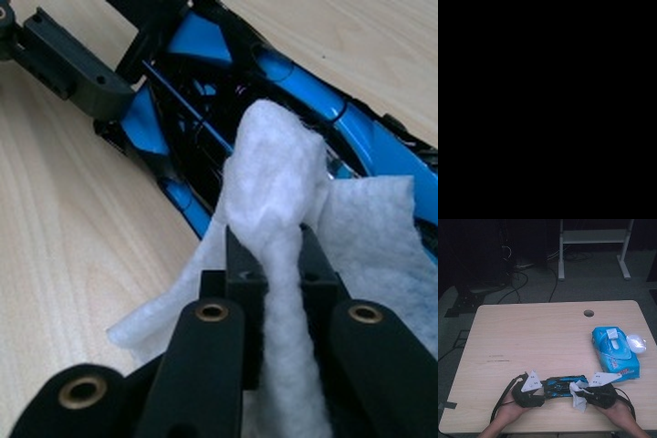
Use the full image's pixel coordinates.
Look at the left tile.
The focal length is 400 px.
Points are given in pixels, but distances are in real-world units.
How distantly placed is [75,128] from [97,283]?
9.1 centimetres

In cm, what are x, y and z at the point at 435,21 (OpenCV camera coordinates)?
(12.5, -11.4, 22.5)

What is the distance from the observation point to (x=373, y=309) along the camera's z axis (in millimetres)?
67

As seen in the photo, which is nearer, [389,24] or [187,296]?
[187,296]

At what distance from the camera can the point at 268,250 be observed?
83 mm

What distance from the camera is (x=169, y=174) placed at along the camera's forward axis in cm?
15.7

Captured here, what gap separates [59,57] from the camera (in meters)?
0.133

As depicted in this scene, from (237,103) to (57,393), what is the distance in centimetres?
11.0

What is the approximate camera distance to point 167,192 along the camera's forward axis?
163 millimetres

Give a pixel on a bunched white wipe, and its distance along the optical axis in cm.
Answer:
[268, 174], 9.2 cm

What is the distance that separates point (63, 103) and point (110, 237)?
0.097 metres

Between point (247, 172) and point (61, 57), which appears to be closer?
point (247, 172)

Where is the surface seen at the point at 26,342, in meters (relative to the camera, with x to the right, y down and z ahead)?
(-0.065, 0.042, 0.135)

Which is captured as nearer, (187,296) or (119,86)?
(187,296)

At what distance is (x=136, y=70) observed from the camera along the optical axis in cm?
15.5

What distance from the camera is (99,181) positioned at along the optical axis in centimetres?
17.5

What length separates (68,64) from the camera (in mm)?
133

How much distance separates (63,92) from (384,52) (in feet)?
0.549
